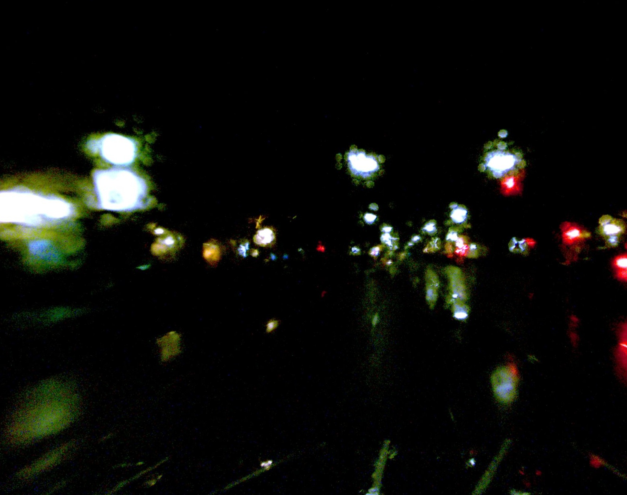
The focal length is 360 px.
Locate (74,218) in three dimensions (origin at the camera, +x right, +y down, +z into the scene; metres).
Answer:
(-8.31, -1.01, 15.51)

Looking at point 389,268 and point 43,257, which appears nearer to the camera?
point 43,257

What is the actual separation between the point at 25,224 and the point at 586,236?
7091cm

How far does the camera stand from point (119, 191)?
38.0 ft

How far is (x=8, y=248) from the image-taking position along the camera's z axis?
13440mm

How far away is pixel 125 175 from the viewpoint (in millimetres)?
11585

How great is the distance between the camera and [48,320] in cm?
1124

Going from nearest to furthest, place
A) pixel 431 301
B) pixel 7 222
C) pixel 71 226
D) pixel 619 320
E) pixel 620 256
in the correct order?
pixel 619 320
pixel 620 256
pixel 431 301
pixel 7 222
pixel 71 226

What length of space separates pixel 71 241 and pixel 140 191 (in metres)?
7.14

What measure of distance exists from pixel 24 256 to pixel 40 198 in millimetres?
2034

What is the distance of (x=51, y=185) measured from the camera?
46.6 ft

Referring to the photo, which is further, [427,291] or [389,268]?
[389,268]

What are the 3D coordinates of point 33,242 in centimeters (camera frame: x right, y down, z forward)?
(-1034, -15, 1668)

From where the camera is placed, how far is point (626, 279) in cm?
828

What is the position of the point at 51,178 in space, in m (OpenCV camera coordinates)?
(-8.16, -2.22, 14.02)

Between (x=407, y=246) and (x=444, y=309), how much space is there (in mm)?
25889

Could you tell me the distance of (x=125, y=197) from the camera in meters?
11.6

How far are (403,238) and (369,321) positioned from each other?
2759 centimetres

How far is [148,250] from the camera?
19.6 m

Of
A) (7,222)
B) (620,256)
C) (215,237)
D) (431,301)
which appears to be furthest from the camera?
(215,237)

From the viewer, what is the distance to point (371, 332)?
25.9 ft

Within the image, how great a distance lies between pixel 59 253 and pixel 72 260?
1.91 meters

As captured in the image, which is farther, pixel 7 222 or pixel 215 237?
pixel 215 237
